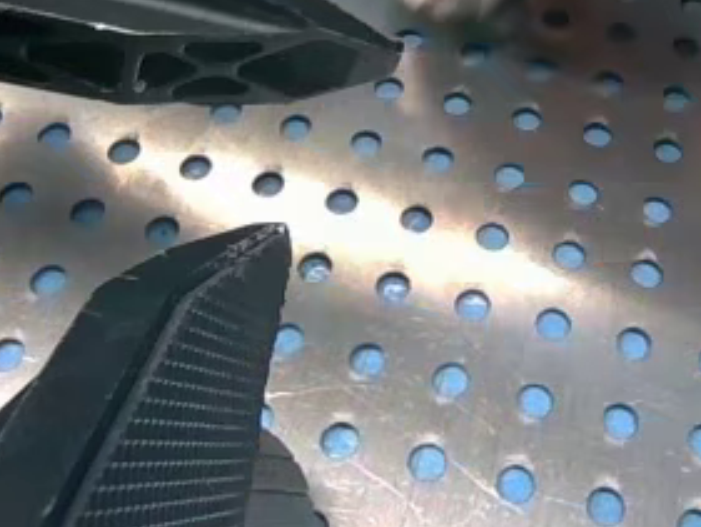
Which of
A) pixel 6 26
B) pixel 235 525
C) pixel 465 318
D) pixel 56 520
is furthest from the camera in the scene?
pixel 465 318

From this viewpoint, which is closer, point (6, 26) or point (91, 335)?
point (91, 335)

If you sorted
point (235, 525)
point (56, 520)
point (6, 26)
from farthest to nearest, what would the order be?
1. point (6, 26)
2. point (235, 525)
3. point (56, 520)

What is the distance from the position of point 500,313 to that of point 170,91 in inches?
2.93

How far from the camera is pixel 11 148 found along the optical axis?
0.683ft

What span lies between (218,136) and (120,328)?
0.13 m

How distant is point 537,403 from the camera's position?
0.18 meters

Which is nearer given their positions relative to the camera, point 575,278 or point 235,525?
point 235,525

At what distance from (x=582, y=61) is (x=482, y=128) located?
0.100 feet

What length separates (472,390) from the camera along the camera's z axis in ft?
0.58

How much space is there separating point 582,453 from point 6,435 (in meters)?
0.12

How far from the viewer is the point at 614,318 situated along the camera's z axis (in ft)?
0.60

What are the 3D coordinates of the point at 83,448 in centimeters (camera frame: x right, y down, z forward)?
(-1.7, 1.2, 6.8)

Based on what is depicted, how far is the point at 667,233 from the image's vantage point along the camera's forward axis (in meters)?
0.19

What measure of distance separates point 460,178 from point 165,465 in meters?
0.13

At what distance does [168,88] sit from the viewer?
143 millimetres

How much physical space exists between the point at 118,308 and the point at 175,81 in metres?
0.07

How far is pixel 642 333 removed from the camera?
182 millimetres

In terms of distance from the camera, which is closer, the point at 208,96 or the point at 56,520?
the point at 56,520

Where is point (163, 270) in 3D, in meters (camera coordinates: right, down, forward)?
(-0.016, 0.000, 0.087)

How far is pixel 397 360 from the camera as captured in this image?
181 mm

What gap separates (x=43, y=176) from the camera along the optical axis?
205mm

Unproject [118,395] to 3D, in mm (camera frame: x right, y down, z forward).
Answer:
(-16, 9, 73)
